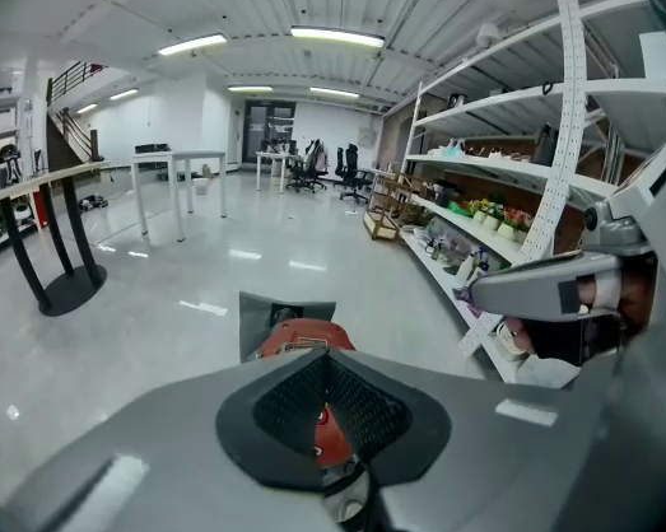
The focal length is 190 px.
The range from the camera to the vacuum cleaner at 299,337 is 37.4 centimeters.
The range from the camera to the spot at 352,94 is 363.7 centimeters.
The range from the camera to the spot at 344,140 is 545.4 centimeters.
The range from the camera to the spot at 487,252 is 149.4 centimeters.
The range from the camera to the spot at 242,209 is 237.3 centimeters.
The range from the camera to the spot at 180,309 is 84.0 centimeters.
